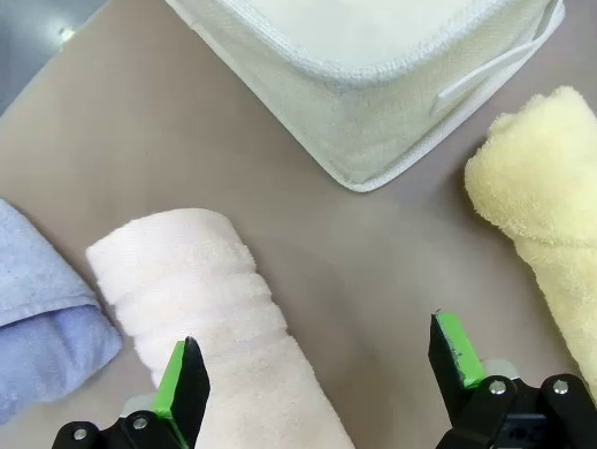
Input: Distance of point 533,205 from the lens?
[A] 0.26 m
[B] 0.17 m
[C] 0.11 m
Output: B
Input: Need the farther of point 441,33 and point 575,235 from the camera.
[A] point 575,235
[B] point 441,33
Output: A
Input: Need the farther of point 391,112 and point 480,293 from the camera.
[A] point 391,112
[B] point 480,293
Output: B
